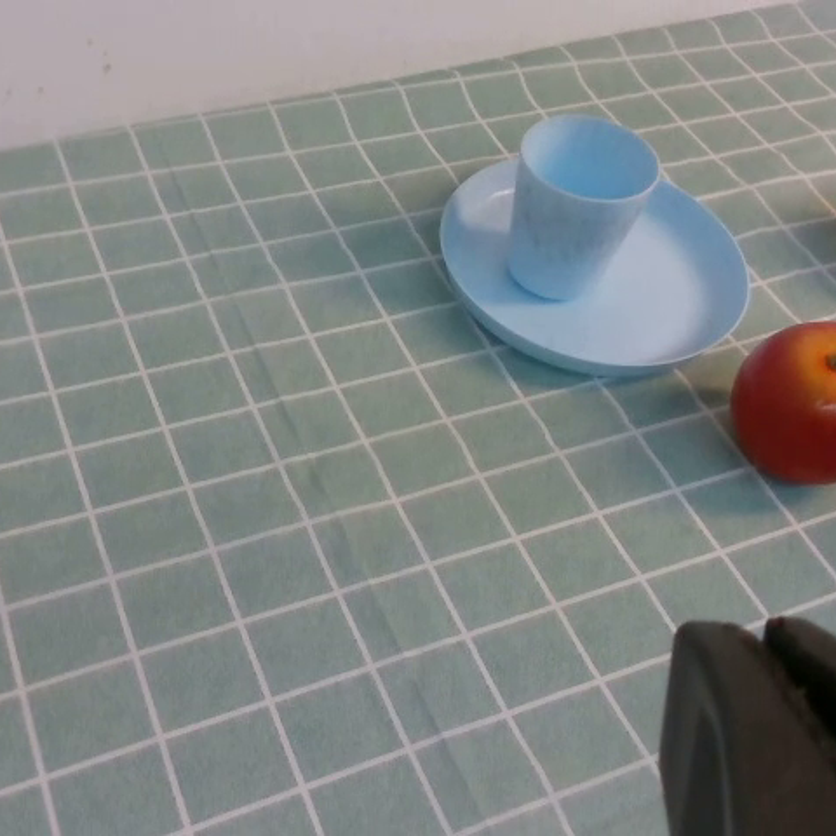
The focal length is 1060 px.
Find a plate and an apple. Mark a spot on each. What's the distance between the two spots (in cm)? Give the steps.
Plate: at (666, 307), depth: about 62.5 cm
Apple: at (815, 399), depth: about 51.9 cm
Gap in the image plane: about 7.1 cm
Depth gap = 62.5 - 51.9 = 10.6 cm
Distance = sqrt(gap in the image plane^2 + depth gap^2) = sqrt(7.1^2 + 10.6^2) = 12.8 cm
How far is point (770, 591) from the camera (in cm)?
51.8
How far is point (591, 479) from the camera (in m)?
0.550
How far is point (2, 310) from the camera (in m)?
0.585
